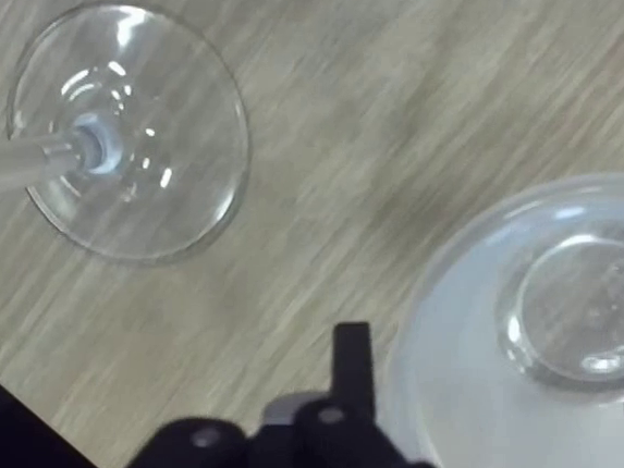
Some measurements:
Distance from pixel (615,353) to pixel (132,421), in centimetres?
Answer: 15.7 cm
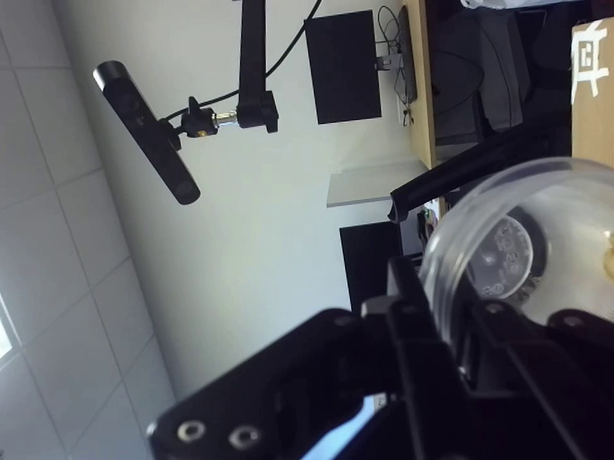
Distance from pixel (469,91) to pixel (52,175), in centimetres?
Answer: 248.9 cm
